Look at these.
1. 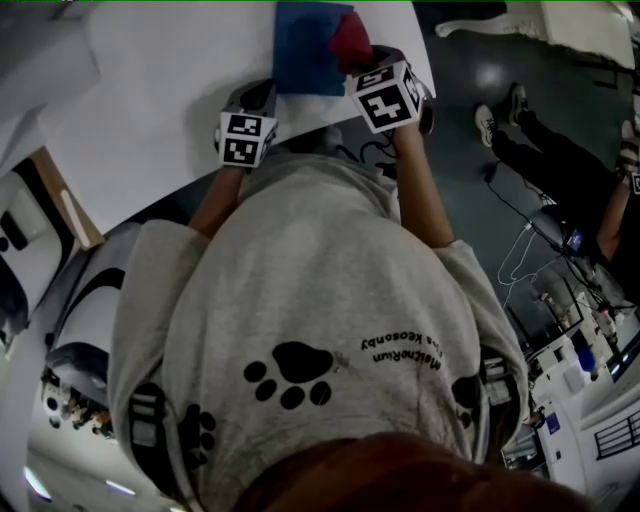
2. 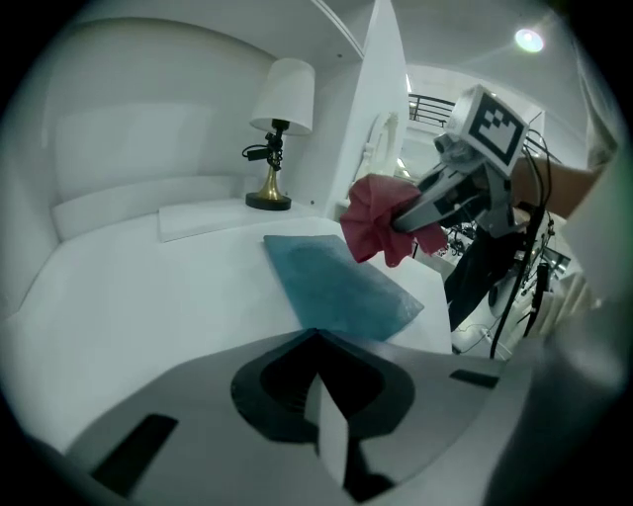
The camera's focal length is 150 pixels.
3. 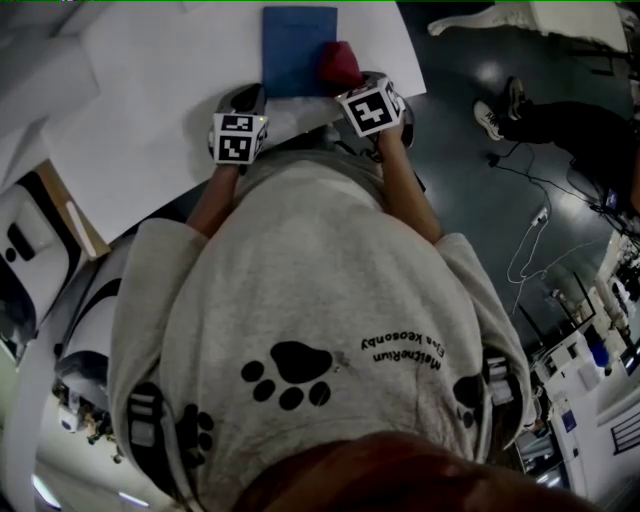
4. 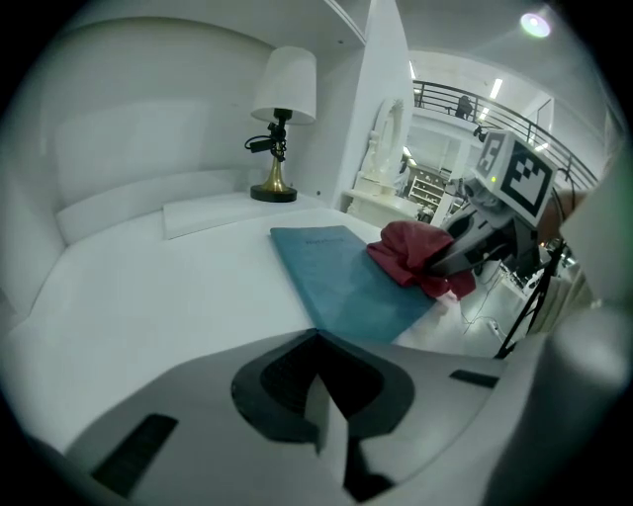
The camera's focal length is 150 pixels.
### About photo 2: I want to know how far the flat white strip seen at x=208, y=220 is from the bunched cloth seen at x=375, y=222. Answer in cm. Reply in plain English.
28.6 cm or so.

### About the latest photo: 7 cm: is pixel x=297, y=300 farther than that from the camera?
yes

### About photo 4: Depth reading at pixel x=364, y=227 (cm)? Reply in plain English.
35.6 cm from the camera.

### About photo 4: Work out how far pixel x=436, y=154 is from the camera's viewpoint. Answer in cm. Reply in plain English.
I'd say 313.8 cm.

